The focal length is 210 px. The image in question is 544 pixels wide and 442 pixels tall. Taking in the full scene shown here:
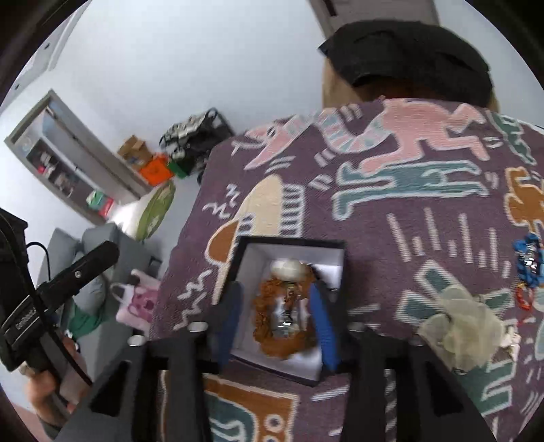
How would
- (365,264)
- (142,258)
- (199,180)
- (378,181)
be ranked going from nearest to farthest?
(365,264) < (378,181) < (142,258) < (199,180)

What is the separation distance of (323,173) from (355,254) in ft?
0.424

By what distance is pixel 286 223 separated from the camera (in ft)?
0.862

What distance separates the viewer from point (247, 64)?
1.125 m

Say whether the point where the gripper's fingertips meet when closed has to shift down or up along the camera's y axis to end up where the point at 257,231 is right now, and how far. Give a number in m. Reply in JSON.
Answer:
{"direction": "up", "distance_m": 0.040}

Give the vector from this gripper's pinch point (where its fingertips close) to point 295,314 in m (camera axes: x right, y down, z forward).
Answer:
(0.019, 0.040, 0.060)

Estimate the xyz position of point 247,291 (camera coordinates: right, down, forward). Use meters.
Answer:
(-0.029, 0.058, 0.205)

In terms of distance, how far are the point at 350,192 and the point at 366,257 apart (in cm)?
8.8

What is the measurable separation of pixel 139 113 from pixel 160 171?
0.750 meters

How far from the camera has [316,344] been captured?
0.175 meters

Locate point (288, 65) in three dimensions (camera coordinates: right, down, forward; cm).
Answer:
(9.2, -117.7, 111.7)

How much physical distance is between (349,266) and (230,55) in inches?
63.16

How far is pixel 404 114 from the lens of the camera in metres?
0.247

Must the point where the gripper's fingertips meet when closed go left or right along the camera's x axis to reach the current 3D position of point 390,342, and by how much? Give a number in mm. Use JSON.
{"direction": "right", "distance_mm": 43}

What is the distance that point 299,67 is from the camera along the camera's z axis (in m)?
1.116

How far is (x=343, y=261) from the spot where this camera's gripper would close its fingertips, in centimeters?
5.8

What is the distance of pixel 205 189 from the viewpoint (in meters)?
0.366

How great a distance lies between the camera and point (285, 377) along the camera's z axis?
5.05 inches

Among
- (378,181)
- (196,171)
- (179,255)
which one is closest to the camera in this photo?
(378,181)

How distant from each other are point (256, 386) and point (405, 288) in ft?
0.581

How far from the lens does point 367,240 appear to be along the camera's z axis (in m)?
0.208

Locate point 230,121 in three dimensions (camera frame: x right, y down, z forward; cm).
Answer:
(-39.3, -97.5, 160.4)

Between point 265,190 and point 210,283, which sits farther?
point 265,190

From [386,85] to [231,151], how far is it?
0.408 m

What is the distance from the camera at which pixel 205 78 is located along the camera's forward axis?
122.1 cm

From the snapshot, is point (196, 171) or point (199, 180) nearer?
point (199, 180)

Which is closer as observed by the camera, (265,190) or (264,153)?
(265,190)
